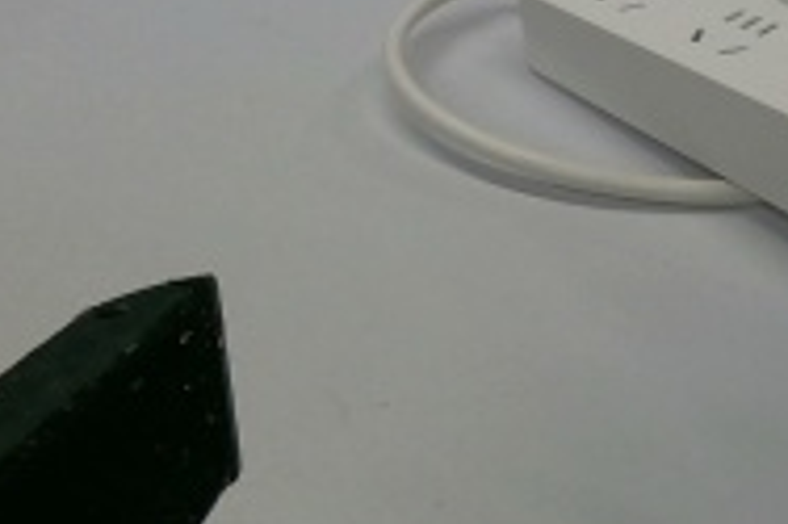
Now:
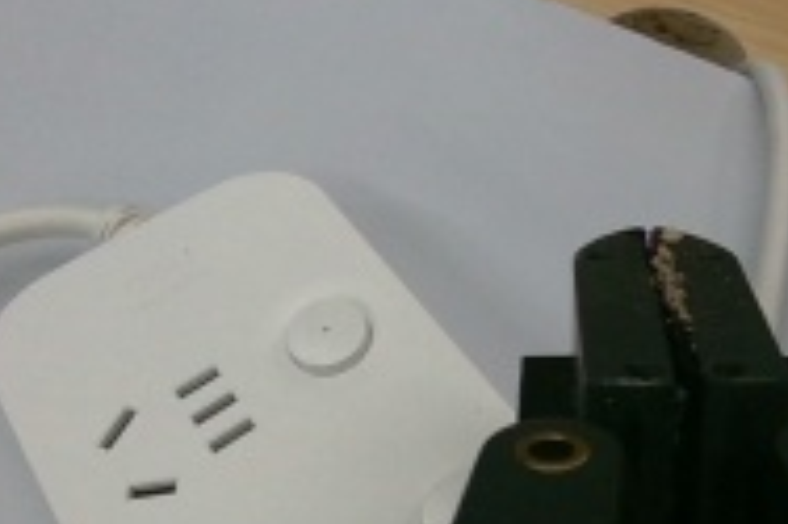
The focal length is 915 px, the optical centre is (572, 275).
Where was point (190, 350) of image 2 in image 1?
out of view
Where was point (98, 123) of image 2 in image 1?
out of view
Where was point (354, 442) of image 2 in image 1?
out of view
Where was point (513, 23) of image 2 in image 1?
out of view
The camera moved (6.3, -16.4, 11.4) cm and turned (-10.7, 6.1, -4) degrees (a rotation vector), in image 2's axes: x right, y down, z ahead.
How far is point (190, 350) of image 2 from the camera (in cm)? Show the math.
Same point in image 1: out of view, so can't triangulate
Depth by eye ≈ 15.8 cm
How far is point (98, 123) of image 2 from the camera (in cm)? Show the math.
Same point in image 1: out of view, so can't triangulate
Depth by eye ≈ 22.9 cm
